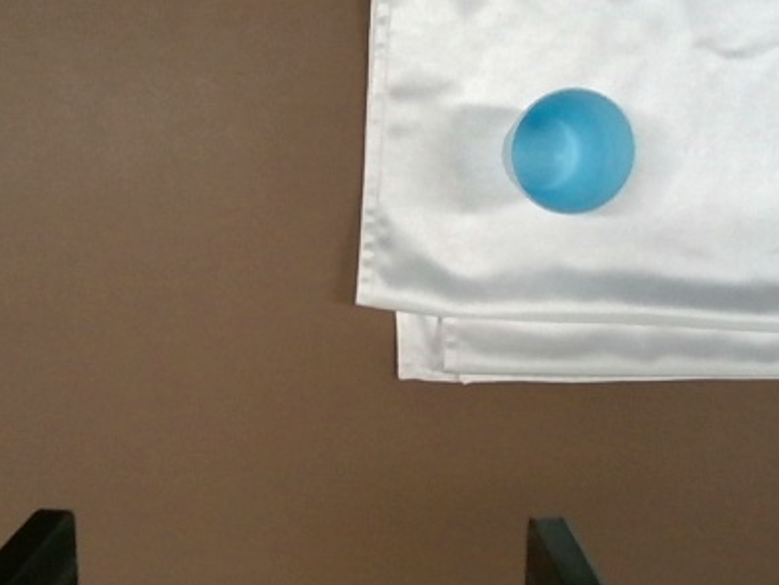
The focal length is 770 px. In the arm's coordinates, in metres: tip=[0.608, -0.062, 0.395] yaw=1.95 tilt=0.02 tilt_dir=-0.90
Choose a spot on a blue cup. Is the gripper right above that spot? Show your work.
Blue cup: pixel (569, 151)
Spot straight below the gripper: (346, 297)
Error right in the image ~ 0.135 m
Error up in the image ~ 0.098 m
Image right, in the arm's axes = (cos(yaw), sin(yaw)) = (cos(1.95), sin(1.95)) = (-0.370, 0.929)
Image up, in the arm's axes = (-sin(yaw), cos(yaw)) = (-0.929, -0.370)
Move = error right * image right + error up * image up = 0.135 * (-0.370, 0.929) + 0.098 * (-0.929, -0.370) = (-0.141, 0.089) m
New position = tip + move = (0.608, -0.062) + (-0.141, 0.089) = (0.467, 0.027) m
Length of the move = sqrt((-0.141)**2 + 0.089**2) = 0.167 m
Lined up (within 0.02 m)? 0.167 >= 0.02, so no
